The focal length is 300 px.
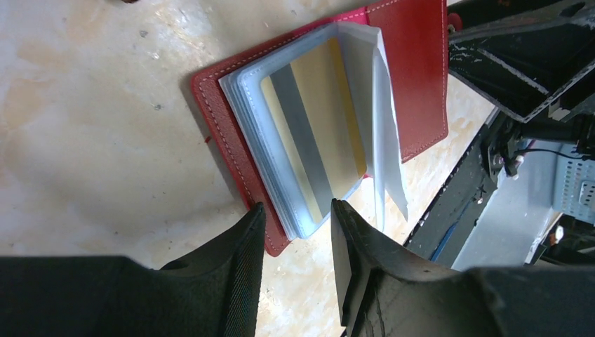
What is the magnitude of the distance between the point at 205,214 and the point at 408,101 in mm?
138

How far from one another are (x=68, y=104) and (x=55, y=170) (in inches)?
0.89

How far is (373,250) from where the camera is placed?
0.091 m

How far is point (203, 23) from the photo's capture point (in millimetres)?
120

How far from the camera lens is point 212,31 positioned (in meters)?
0.123

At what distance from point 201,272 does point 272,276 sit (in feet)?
0.396

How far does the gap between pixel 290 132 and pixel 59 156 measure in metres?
0.086

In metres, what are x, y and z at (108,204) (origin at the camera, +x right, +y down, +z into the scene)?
(-0.073, 0.014, 0.113)

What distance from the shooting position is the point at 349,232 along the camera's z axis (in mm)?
107

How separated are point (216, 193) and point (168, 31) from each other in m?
0.070

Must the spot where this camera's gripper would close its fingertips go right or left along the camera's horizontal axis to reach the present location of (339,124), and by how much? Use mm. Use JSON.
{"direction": "right", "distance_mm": 20}

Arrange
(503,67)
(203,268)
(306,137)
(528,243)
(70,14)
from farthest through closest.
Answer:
(528,243) > (503,67) > (306,137) > (70,14) > (203,268)

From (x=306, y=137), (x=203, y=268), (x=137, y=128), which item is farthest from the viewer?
(x=306, y=137)

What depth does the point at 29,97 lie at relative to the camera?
0.301ft

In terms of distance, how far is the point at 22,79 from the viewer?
9.0 centimetres

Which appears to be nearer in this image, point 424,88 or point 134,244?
point 134,244

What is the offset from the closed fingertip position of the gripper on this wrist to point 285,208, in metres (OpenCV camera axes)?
(-0.009, 0.001, 0.003)

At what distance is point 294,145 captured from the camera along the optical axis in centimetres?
14.3

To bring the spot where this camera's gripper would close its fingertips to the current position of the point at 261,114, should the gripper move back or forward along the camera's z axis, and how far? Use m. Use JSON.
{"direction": "back", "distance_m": 0.021}

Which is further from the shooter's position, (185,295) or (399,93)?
(399,93)

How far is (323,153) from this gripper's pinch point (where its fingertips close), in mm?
30

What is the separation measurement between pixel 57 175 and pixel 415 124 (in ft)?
0.617

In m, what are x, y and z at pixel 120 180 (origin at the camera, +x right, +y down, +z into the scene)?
(-0.069, 0.004, 0.114)

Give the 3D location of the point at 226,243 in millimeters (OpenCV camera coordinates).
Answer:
(-23, 23, 93)

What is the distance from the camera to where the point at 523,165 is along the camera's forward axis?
488 mm

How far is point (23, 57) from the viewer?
89 millimetres

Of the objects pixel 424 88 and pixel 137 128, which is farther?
pixel 424 88
